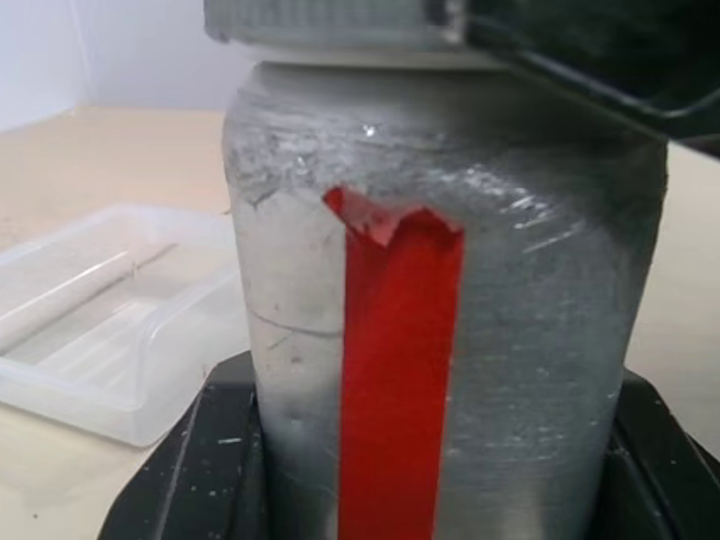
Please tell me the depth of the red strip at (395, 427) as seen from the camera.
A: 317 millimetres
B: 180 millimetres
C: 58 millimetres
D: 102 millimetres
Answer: C
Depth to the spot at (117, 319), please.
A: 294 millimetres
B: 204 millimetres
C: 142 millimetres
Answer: A
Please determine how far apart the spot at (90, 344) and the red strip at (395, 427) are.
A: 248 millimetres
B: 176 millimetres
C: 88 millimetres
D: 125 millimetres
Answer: A
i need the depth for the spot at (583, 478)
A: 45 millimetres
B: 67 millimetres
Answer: B
